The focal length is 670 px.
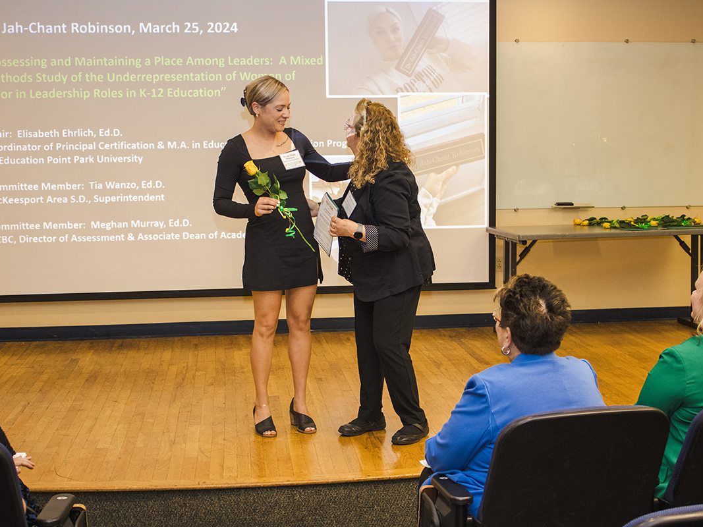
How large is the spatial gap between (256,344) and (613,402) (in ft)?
6.10

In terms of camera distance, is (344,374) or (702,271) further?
(344,374)

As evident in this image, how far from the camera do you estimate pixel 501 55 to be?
5.24 m

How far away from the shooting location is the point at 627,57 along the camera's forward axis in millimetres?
5323

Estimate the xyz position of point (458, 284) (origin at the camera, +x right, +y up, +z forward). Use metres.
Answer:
(0.87, -0.17, 5.37)

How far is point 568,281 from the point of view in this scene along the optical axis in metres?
5.53

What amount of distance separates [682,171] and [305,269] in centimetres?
385

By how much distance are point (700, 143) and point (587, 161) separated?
97 cm

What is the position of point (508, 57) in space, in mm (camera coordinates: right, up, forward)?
(1240, 1628, 5252)

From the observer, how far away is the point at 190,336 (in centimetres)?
523

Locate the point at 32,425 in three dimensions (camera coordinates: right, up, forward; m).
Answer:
(-1.56, -0.80, 3.30)

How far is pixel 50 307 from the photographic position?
202 inches

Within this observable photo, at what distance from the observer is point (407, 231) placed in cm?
278

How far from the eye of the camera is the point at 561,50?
528cm

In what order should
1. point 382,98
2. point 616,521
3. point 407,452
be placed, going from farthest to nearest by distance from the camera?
point 382,98 > point 407,452 > point 616,521

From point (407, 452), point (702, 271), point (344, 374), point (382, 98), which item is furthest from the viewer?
point (382, 98)

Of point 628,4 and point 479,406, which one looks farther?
point 628,4

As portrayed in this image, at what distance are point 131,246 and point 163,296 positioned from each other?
45cm

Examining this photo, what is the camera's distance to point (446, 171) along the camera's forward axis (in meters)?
5.23

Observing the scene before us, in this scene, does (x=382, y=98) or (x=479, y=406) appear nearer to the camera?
(x=479, y=406)

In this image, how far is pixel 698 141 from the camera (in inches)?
214

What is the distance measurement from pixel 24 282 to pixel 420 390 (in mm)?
3165

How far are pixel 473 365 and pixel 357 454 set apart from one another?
1.64 meters
